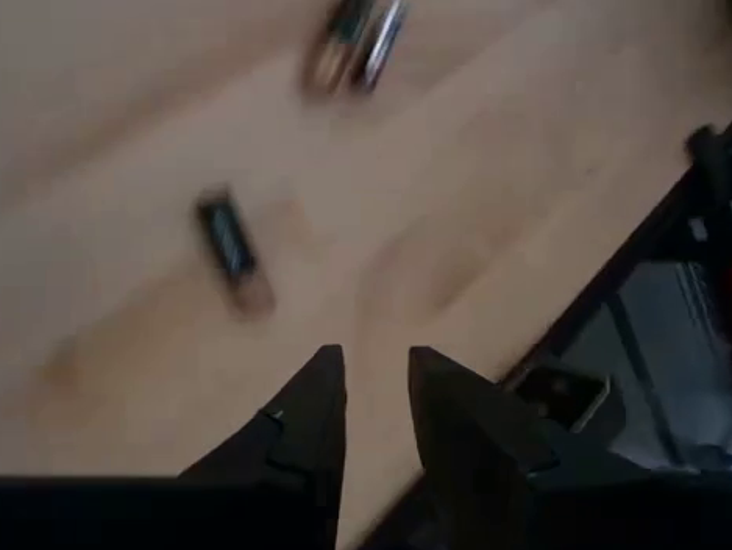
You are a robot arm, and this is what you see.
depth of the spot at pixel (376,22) 22.0 cm
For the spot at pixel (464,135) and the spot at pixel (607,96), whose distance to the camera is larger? the spot at pixel (607,96)
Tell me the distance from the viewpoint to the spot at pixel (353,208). 22.2 cm
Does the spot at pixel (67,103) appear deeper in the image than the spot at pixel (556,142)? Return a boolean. false
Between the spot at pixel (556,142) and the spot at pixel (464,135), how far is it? 6.9 cm
